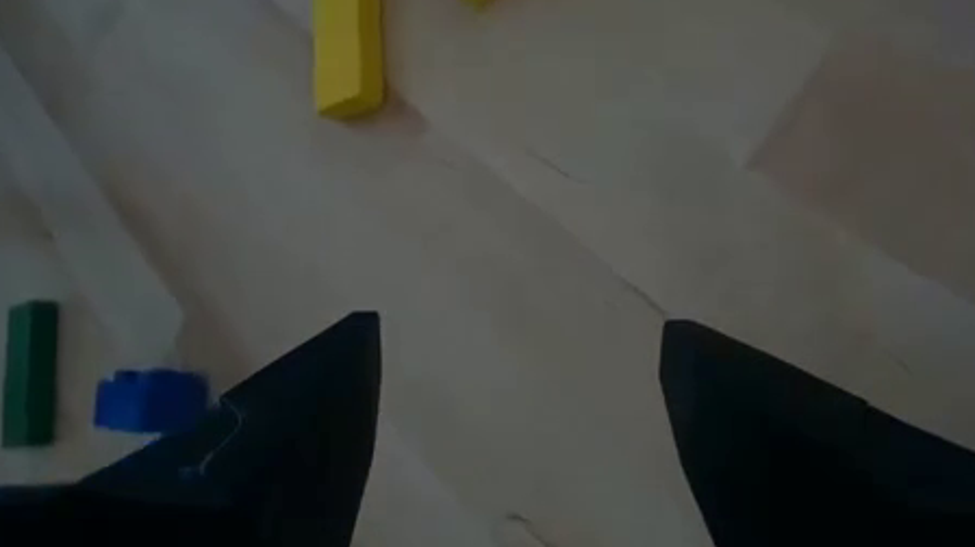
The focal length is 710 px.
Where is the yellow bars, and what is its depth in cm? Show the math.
Location: (350, 24)
Edge pixels: (313, 22), (383, 22)
Size in the image = 383 - 313 = 70 px
Physical size ≈ 2.9 cm
Distance = focal length * physical size / size in the image = 710 * 2.9 / 70 = 29.4 cm
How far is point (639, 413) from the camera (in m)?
0.203
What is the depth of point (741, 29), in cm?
20.6
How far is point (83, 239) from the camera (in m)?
0.380
